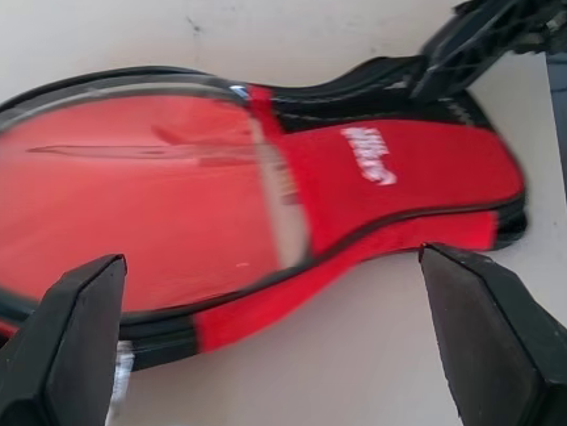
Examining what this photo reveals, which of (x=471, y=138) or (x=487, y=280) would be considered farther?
(x=471, y=138)

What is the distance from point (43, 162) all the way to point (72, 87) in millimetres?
62

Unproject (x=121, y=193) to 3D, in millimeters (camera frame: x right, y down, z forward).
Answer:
(-80, -9, 252)

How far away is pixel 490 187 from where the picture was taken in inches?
10.59

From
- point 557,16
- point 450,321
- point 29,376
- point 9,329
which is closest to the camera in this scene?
point 29,376

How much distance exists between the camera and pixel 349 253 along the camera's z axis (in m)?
0.238

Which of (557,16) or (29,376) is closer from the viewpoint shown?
(29,376)

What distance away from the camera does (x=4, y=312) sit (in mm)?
200

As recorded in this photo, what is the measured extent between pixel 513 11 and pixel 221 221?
17.8cm

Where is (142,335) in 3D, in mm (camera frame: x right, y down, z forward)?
(-57, 50, 205)

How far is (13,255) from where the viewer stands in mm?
213

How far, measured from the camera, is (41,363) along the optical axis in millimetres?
78

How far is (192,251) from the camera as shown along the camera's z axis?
0.237 m

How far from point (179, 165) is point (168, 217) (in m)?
0.034

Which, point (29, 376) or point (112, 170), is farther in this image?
point (112, 170)

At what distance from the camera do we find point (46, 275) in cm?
21.2

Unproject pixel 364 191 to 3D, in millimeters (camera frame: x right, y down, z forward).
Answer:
(38, -10, 254)

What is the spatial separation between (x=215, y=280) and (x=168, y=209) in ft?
0.154

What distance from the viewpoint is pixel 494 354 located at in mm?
92

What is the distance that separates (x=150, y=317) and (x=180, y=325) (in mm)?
13

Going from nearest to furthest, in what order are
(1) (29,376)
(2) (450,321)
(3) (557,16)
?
(1) (29,376) < (2) (450,321) < (3) (557,16)

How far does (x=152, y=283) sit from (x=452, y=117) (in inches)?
7.37

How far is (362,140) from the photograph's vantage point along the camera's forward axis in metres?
0.274
